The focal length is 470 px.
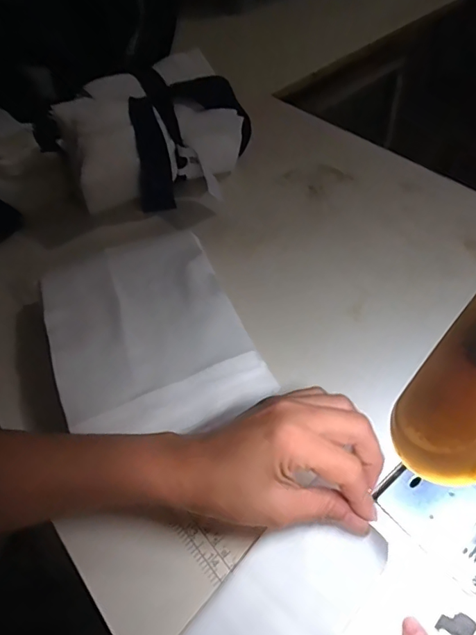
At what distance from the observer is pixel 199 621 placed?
29.2cm

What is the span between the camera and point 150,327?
0.395m

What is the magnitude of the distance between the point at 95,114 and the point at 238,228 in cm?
19.1

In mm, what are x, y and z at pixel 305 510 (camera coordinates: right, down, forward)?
(40, 113, 278)

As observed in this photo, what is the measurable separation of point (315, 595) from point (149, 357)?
0.201m

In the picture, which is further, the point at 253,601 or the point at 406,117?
the point at 406,117

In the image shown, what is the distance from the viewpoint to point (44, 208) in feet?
1.880

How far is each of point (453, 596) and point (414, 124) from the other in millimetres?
1689

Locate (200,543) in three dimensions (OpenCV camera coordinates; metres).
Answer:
(-0.026, 0.157, 0.327)

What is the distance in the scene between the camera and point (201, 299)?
0.409m

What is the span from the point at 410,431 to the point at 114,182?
470 mm

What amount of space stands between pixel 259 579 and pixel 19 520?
0.159m

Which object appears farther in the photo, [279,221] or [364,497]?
[279,221]

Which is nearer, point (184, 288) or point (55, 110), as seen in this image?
point (184, 288)

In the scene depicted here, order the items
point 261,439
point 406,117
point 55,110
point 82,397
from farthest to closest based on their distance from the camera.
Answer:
point 406,117 → point 55,110 → point 82,397 → point 261,439

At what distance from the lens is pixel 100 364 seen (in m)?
0.372

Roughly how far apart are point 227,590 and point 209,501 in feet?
0.227

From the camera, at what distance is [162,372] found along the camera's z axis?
14.25 inches

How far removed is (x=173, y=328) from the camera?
0.391 meters

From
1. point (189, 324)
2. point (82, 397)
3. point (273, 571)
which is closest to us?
point (273, 571)

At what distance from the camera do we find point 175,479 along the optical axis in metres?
0.277

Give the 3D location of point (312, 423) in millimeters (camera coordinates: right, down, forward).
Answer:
(44, 62, 278)

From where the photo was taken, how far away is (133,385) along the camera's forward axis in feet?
1.166
